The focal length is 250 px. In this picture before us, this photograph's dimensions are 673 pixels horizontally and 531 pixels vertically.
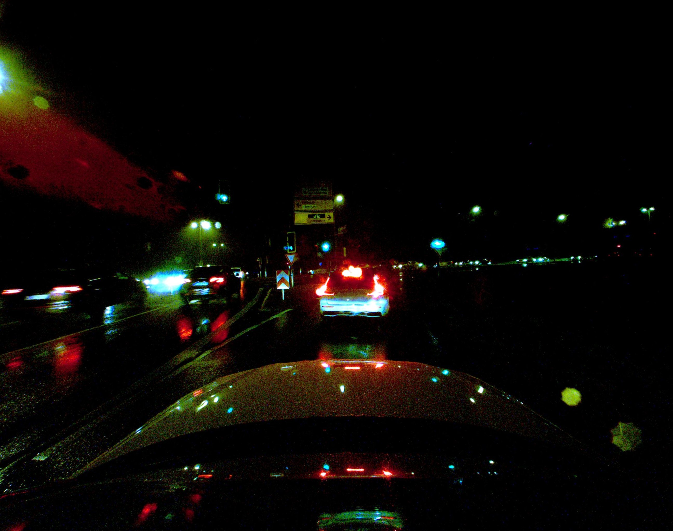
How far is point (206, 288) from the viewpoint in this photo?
966 centimetres

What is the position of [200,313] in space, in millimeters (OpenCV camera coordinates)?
(-4572, 1587, 8163)

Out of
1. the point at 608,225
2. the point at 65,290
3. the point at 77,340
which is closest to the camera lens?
the point at 77,340

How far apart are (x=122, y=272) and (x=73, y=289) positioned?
1.46 meters

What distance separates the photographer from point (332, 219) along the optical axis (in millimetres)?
15709

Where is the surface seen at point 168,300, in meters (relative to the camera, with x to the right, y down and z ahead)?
(-6.26, 1.31, 9.11)

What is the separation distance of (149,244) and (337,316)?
42.7 m

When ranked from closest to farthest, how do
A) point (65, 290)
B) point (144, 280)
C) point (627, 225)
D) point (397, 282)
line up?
point (65, 290) < point (144, 280) < point (397, 282) < point (627, 225)

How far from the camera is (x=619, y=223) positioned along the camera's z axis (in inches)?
931

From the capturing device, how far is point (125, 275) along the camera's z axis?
8.70 m

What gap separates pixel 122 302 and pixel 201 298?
243cm

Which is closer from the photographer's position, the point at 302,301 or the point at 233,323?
the point at 233,323

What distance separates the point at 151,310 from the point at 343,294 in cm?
754

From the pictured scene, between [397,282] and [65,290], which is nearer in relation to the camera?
[65,290]

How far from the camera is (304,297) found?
419 inches

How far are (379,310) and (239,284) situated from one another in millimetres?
9708

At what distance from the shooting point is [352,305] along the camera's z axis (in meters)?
6.00

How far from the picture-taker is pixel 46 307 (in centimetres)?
687

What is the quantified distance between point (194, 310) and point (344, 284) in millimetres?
6191

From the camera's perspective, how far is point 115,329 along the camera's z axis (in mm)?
6315

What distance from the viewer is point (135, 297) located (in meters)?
10.2

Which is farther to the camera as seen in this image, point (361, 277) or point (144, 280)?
point (144, 280)

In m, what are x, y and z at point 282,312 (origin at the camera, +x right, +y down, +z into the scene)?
(-1.91, 1.54, 8.12)
